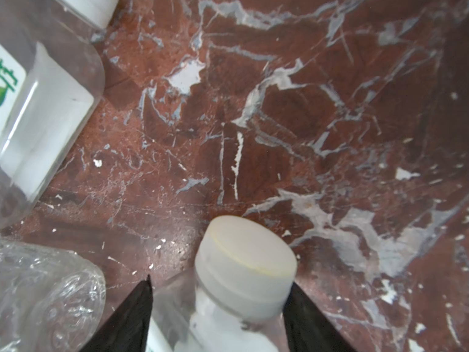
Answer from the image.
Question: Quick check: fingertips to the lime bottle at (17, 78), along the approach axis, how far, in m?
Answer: ~0.036 m

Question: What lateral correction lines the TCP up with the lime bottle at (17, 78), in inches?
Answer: 3.3 in left

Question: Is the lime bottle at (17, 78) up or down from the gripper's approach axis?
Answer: up

